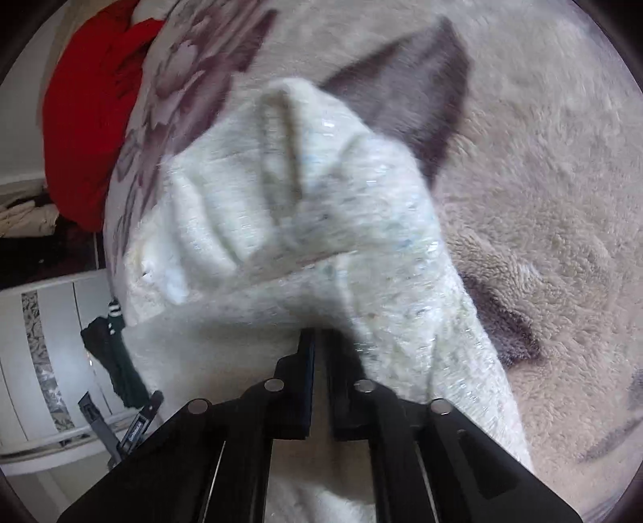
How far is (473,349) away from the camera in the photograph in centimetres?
9.0

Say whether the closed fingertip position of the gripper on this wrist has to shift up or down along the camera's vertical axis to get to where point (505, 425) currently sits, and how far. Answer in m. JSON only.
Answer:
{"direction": "down", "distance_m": 0.036}

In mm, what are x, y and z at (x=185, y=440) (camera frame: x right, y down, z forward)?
(-38, 46, 49)

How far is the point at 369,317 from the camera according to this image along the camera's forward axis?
0.326ft

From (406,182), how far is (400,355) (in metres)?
0.075

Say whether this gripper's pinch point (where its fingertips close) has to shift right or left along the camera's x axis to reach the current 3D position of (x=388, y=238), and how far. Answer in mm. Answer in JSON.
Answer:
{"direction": "right", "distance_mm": 26}

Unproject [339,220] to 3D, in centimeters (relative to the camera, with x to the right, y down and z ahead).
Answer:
(0.8, -2.3, 10.6)

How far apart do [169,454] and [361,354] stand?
3.14 inches

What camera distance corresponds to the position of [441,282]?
9.7 cm

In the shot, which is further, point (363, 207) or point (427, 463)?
point (363, 207)

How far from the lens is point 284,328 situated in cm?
12.1

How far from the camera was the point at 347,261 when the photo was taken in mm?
104

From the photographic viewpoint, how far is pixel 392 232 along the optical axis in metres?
0.099

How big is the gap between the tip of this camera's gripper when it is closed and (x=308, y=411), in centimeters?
5.9

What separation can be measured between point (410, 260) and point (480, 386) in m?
0.065

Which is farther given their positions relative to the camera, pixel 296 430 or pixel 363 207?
pixel 363 207

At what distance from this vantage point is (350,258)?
0.104 metres

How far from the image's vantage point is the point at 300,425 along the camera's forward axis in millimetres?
65

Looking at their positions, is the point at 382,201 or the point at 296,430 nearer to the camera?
the point at 296,430

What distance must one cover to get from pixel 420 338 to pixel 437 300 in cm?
1.8

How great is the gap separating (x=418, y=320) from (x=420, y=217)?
43 millimetres

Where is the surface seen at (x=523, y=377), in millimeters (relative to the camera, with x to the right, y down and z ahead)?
(108, 56, 91)

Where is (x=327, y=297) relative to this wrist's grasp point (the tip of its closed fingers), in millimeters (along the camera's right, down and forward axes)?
(1, -26, -23)

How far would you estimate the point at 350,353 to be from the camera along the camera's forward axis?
9.6 cm
